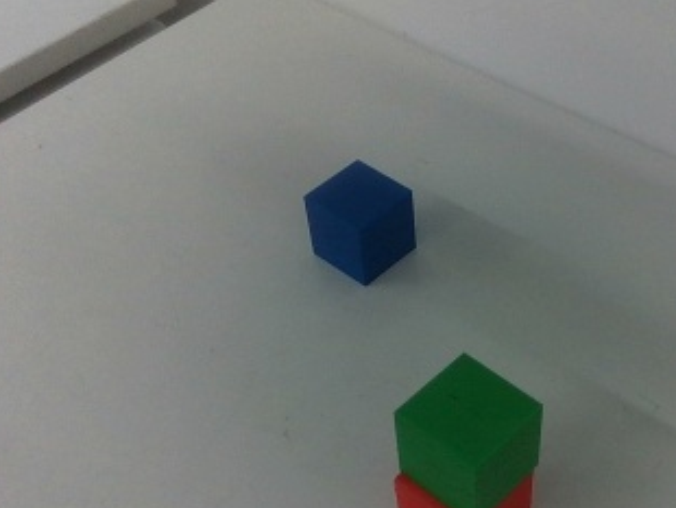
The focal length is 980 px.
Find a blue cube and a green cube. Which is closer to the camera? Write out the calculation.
Blue cube: at (360, 214), depth: about 61.7 cm
Green cube: at (467, 421), depth: about 45.0 cm
Compare the depths: 45.0 < 61.7
Answer: green cube
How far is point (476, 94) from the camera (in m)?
0.772
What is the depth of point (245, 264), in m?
0.654
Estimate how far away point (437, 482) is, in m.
0.471
